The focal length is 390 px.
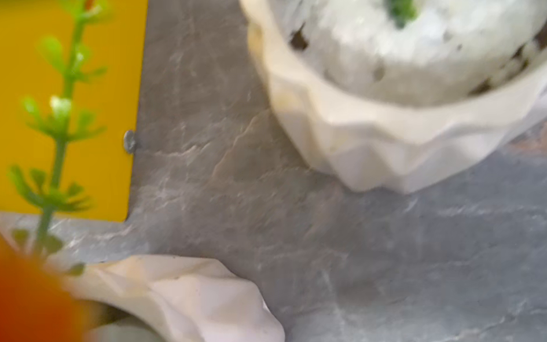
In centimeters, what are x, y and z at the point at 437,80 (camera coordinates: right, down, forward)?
(4.0, -2.0, 10.7)

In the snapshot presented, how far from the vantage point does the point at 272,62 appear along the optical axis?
96 millimetres

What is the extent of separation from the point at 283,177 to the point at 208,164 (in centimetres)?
3.5

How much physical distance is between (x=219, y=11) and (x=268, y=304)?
0.410 feet

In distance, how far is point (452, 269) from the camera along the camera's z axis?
0.505 ft

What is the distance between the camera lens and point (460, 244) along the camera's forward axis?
0.155m

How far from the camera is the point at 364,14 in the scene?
0.108m

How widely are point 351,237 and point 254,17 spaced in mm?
94

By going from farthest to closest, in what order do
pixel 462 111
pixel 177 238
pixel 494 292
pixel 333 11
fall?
1. pixel 177 238
2. pixel 494 292
3. pixel 333 11
4. pixel 462 111

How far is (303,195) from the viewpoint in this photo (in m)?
0.167

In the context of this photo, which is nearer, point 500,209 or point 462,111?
point 462,111

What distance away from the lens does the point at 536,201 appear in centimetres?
15.4

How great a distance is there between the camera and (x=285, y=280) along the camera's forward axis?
162mm

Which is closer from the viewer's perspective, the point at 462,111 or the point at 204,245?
the point at 462,111

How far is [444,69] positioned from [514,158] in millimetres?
71

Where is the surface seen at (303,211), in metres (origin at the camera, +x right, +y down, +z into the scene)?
(0.012, 0.016, 0.166)

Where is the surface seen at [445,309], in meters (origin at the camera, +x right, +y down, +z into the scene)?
(0.063, 0.049, 0.152)

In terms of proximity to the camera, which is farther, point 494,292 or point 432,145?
point 494,292

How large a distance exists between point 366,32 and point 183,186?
0.102 m

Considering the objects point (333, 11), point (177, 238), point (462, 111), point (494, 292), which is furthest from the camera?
point (177, 238)

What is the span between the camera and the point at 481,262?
15.3cm

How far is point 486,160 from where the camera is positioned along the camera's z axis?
0.159 metres

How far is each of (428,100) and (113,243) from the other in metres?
0.143
